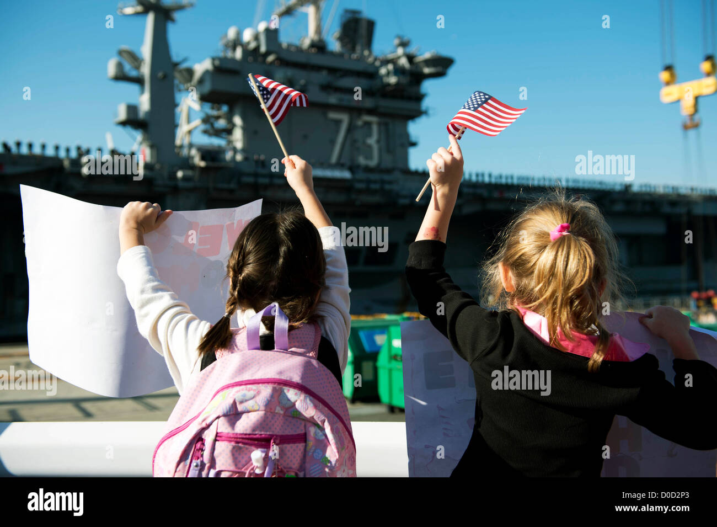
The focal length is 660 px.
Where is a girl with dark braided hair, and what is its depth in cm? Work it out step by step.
Pixel: (252, 278)
Edges: (129, 302), (344, 265)
Size in the image = sqrt((344 - 129)^2 + (302 - 265)^2) = 218 px
True size ≈ 35.1 cm
Distance = focal length * true size / size in the image = 660 * 35.1 / 218 = 106.3 cm
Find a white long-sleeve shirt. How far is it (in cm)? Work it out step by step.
Pixel: (190, 330)
Edges: (136, 315), (349, 302)
Size in the image = sqrt((349 - 136)^2 + (315 - 302)^2) = 213 px
True size ≈ 35.5 cm
Distance = focal length * true size / size in the image = 660 * 35.5 / 213 = 110.0 cm
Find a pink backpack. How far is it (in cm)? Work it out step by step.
Pixel: (261, 411)
Edges: (155, 449), (340, 387)
Size in the image = sqrt((340 - 155)^2 + (449 - 387)^2) = 195 px
True size ≈ 27.0 cm
Distance = focal length * true size / size in the image = 660 * 27.0 / 195 = 91.4 cm
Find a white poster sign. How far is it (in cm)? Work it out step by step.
Pixel: (97, 292)
Edges: (28, 329), (258, 213)
Size in the image = sqrt((258 - 28)^2 + (329 - 213)^2) = 258 px
True size ≈ 51.4 cm
Distance = focal length * true size / size in the image = 660 * 51.4 / 258 = 131.5 cm
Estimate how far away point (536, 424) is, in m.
1.000
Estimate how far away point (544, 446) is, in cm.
99.1
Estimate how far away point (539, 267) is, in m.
1.043
